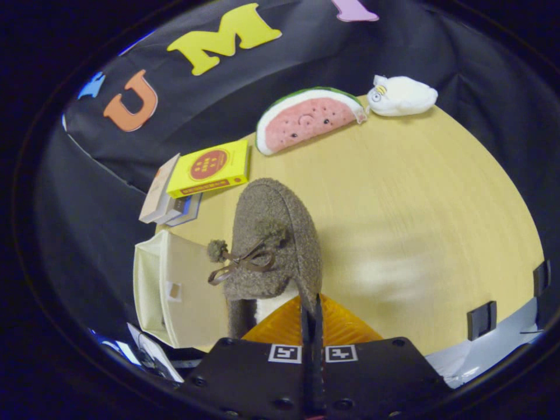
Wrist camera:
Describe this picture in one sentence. A gripper reaches over a wooden table holding a brown fuzzy slipper, a cream bin, a yellow box, a watermelon plush and a white soft toy, with colourful letters on a dark cloth behind.
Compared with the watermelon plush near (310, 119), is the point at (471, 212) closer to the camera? yes
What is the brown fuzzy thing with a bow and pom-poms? A slipper
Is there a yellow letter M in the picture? Yes, there is.
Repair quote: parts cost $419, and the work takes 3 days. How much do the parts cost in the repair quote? $419
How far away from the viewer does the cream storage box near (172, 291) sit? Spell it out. twenty-seven centimetres
